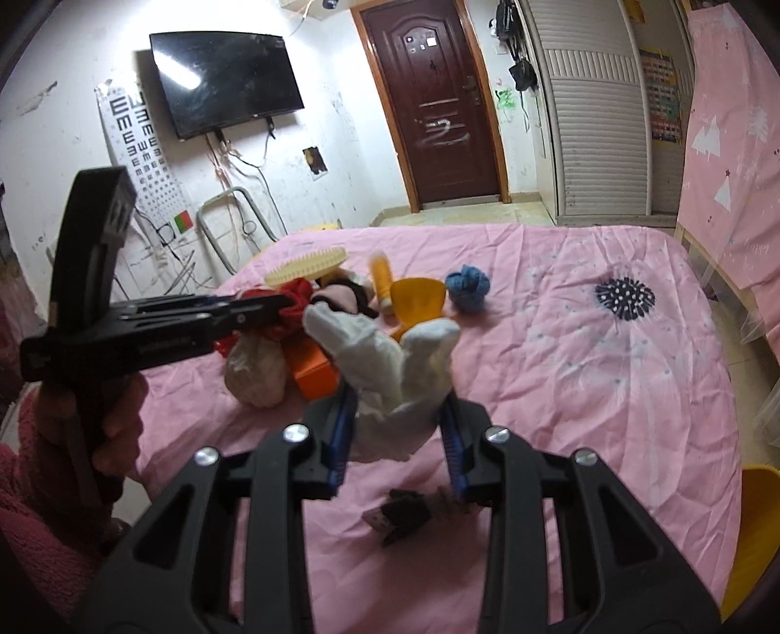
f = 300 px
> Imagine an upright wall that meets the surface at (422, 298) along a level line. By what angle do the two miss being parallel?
33°.
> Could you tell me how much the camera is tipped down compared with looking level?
36°.
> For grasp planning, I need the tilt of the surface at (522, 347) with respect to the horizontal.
0°.
